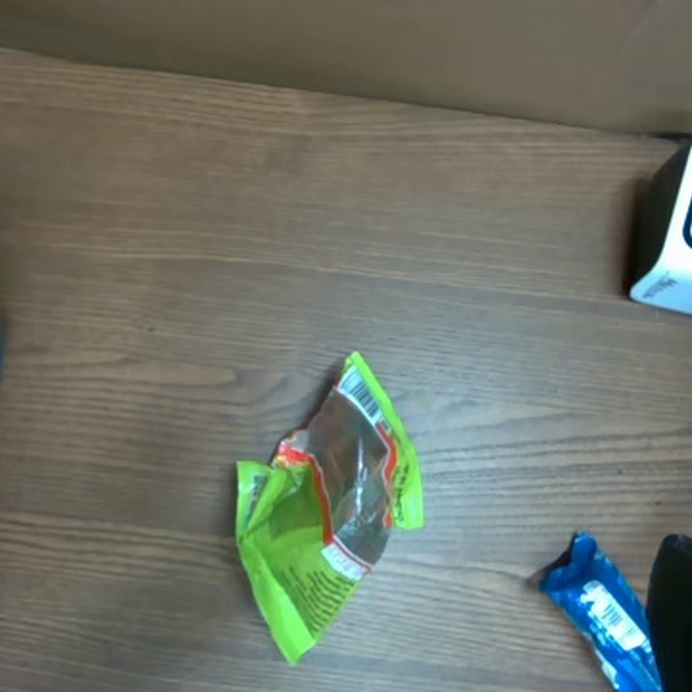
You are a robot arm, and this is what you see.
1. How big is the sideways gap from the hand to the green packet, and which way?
7 millimeters to the right.
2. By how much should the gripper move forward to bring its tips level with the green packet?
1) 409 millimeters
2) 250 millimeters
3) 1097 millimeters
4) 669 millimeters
2
